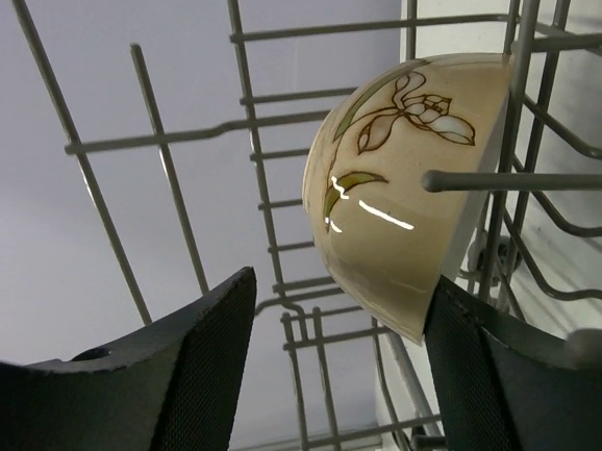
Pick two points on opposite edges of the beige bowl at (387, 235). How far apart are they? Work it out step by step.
Actual span ≈ 8.1 cm
Edge pixels: (352, 296), (442, 55)
Span in the image = √((442 − 352)² + (296 − 55)²) = 257 px
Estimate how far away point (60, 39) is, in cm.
43.7
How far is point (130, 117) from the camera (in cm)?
48.5
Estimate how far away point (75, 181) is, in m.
0.508
